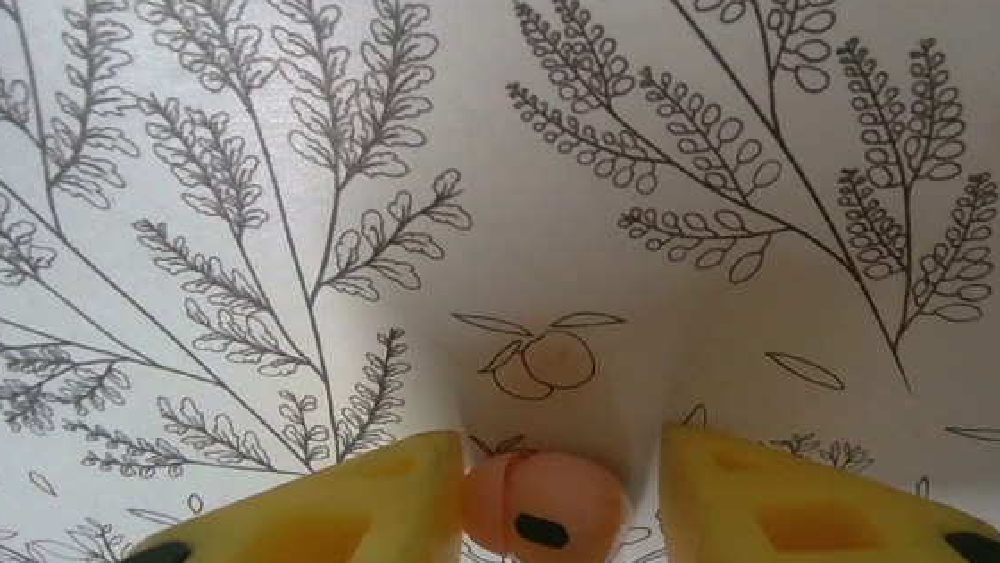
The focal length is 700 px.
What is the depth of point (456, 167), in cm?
7.3
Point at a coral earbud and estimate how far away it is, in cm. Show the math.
Location: (550, 508)
Endpoints: (485, 463), (607, 557)
Apparent span = sqrt((607 - 485)^2 + (557 - 463)^2) = 154 px
Real span ≈ 1.9 cm
Distance = focal length * real span / apparent span = 700 * 1.9 / 154 = 8.6 cm
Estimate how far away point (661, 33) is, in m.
0.064
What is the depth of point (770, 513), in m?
0.071
